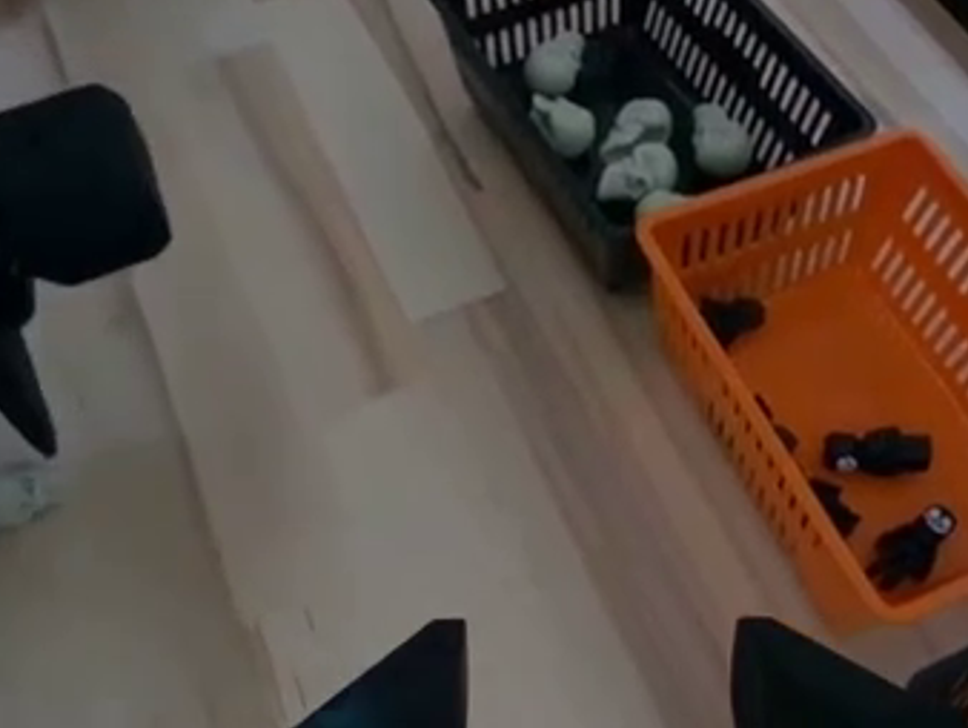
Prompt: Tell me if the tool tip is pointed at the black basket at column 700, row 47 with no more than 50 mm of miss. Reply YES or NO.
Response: NO

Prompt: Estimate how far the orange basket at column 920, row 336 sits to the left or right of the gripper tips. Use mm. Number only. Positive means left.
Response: -144

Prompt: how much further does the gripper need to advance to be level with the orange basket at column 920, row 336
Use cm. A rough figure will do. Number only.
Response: 25

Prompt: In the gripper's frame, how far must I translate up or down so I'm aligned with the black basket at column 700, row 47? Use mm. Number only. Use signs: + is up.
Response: 97

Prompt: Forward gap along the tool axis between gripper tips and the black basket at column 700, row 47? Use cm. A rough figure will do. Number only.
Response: 34

